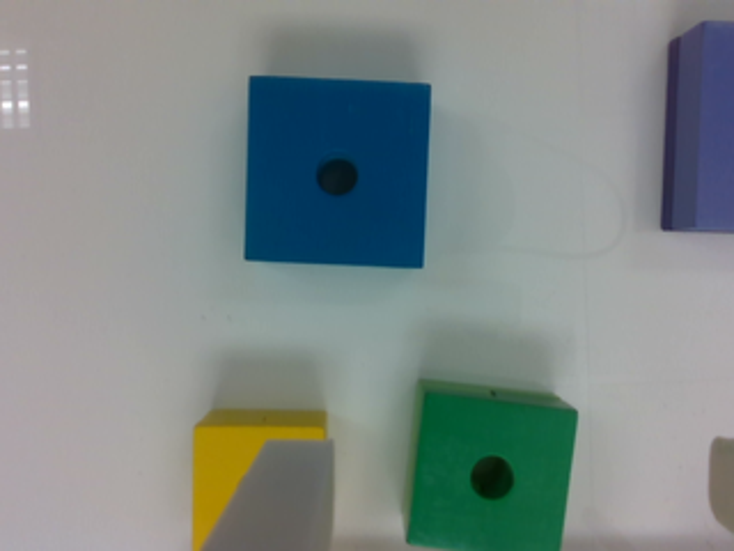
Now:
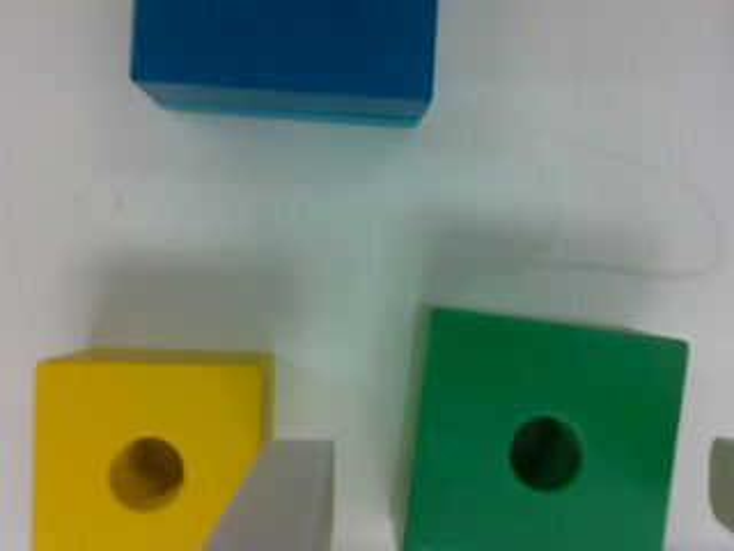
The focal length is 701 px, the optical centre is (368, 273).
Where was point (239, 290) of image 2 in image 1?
[305, 372]
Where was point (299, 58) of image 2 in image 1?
[344, 246]
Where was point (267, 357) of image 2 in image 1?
[323, 415]
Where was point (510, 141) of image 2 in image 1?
[475, 275]
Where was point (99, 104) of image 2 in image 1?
[218, 258]
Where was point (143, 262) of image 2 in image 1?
[245, 355]
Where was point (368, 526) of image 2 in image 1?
[387, 519]
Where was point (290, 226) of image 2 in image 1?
[336, 331]
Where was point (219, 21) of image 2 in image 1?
[297, 226]
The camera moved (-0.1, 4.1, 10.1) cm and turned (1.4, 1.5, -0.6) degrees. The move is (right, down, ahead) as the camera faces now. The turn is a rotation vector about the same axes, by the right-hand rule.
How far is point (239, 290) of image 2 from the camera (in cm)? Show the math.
In image 1: (305, 372)
Lens distortion: small
Corrected for the turn = (305, 372) rotated by (-1.4, -1.5, 0.6) degrees = (285, 389)
Disparity in y = 389 - 290 = 99 px
Pixels from centre = 389 - 273 = 116 px
Depth = (focal length · move down - pixels from centre · move ahead) / disparity = (701 · 4.1 - 116 · 10.1) / 99 = (2874.1 - 1171.6) / 99 = 1702.5 / 99 = 17.2 cm
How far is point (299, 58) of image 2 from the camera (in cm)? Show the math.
In image 1: (344, 246)
Lens distortion: small
Corrected for the turn = (344, 246) rotated by (-1.4, -1.5, 0.6) degrees = (326, 263)
Disparity in y = 263 - 58 = 205 px
Pixels from centre = 263 - 273 = -10 px
Depth = (focal length · move down - pixels from centre · move ahead) / disparity = (701 · 4.1 - (-10) · 10.1) / 205 = (2874.1 - (-101)) / 205 = 2975.1 / 205 = 14.5 cm
